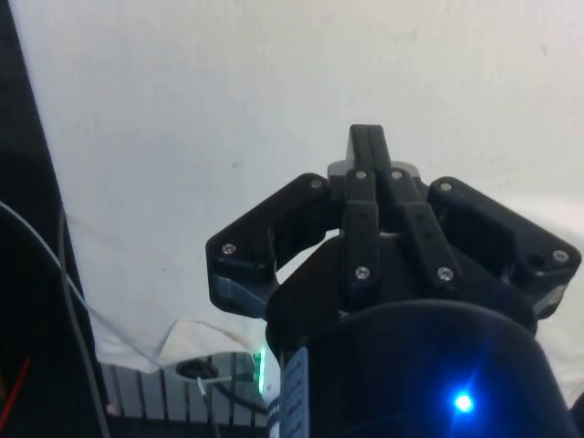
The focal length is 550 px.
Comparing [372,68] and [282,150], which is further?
[282,150]

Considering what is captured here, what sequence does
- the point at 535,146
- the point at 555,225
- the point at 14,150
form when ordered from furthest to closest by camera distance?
the point at 14,150
the point at 555,225
the point at 535,146

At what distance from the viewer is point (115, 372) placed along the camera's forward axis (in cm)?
95.2

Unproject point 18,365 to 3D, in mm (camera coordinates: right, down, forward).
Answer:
(-550, 273, 1120)

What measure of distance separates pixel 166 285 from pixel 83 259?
0.118 metres

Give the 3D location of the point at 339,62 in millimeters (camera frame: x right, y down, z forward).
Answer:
(47, -170, 569)

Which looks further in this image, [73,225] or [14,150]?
[14,150]

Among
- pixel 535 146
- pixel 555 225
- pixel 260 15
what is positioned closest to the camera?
pixel 260 15

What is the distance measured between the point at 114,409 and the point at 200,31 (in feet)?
2.419

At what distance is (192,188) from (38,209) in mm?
1028

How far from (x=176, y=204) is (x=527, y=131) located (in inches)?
16.64

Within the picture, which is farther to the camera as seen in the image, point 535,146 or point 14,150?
point 14,150

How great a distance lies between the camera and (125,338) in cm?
88.5

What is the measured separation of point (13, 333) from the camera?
1155 mm

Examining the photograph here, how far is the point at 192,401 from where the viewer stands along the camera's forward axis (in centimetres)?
100.2

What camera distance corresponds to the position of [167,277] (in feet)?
2.607

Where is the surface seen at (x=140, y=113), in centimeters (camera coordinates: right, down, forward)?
(-16.9, -12.8, 61.9)

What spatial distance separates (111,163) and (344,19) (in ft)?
1.051

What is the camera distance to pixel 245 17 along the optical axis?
0.542 metres

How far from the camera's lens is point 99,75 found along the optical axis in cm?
59.0

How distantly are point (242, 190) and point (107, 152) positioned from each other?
0.164m

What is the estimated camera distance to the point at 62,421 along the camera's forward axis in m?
1.060

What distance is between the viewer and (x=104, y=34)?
0.559 metres
